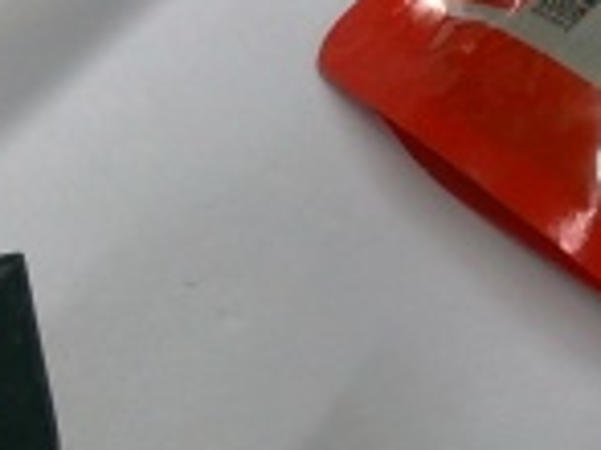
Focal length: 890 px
(1) From this vantage point, how far off is the point at (132, 317)?
[1] 79 mm
[2] 146 mm
[3] 272 mm
[4] 506 mm
Solution: 2
(2) From this vantage point, how far off is the point at (226, 67)?
[1] 170 mm
[2] 365 mm
Solution: 1
(3) From this vantage point, how far off is the point at (210, 415)?
[1] 71 mm
[2] 469 mm
[3] 133 mm
[4] 250 mm
Solution: 3
